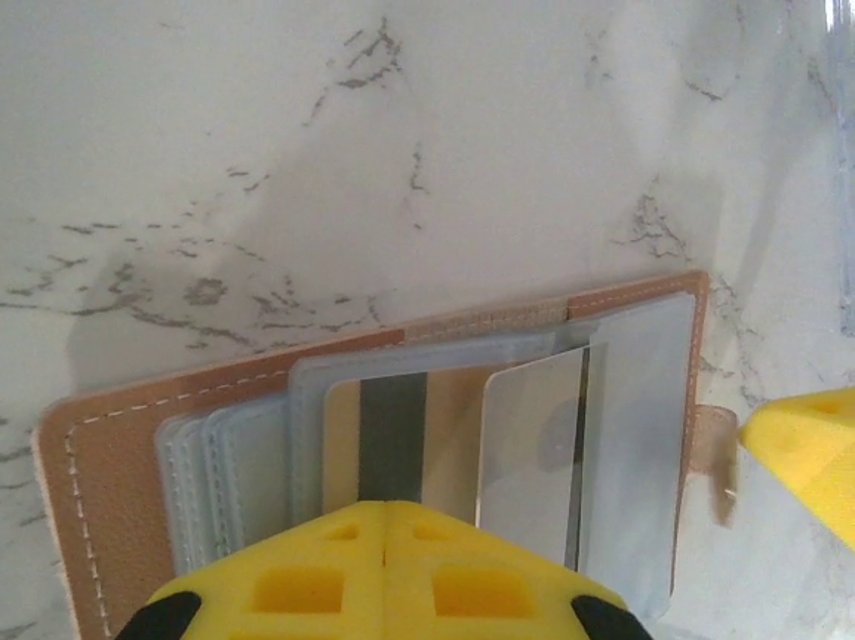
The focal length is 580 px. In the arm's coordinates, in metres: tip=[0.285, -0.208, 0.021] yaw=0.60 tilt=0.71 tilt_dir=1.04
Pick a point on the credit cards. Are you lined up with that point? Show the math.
Credit cards: at (388, 437)
Spot straight below the gripper: (342, 503)
Error right in the image ≈ 0.001 m
Error up in the image ≈ 0.017 m
Image right, in the arm's axes = (cos(yaw), sin(yaw)) = (cos(0.60), sin(0.60)) = (0.825, 0.565)
Image up, in the arm's axes = (-sin(yaw), cos(yaw)) = (-0.565, 0.825)
Move = error right × image right + error up × image up = 0.001 × (0.825, 0.565) + 0.017 × (-0.565, 0.825) = (-0.009, 0.015) m
Goal = tip + move = (0.285, -0.208) + (-0.009, 0.015) = (0.276, -0.193) m
Length of the move = √((-0.009)² + 0.015²) = 0.017 m
Lined up (within 0.02 m)? 0.017 < 0.02, so yes
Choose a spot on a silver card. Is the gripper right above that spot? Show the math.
Silver card: at (532, 430)
Spot straight below the gripper: (342, 503)
Error right in the image ≈ 0.037 m
Error up in the image ≈ 0.010 m
Image right, in the arm's axes = (cos(yaw), sin(yaw)) = (cos(0.60), sin(0.60)) = (0.825, 0.565)
Image up, in the arm's axes = (-sin(yaw), cos(yaw)) = (-0.565, 0.825)
Move = error right × image right + error up × image up = 0.037 × (0.825, 0.565) + 0.010 × (-0.565, 0.825) = (0.025, 0.029) m
Goal = tip + move = (0.285, -0.208) + (0.025, 0.029) = (0.310, -0.179) m
Length of the move = √(0.025² + 0.029²) = 0.038 m
Lined up (within 0.02 m)? 0.038 ≥ 0.02, so no
